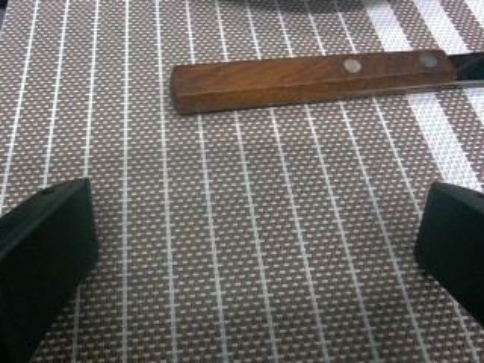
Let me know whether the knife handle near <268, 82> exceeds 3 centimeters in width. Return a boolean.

False

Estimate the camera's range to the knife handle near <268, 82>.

11 centimeters from the camera.

